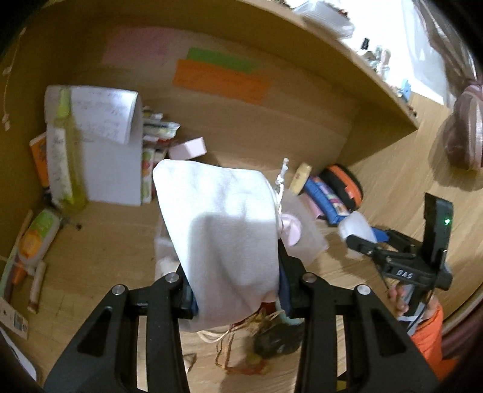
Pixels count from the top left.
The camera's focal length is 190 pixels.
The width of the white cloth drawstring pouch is 5.1 cm.
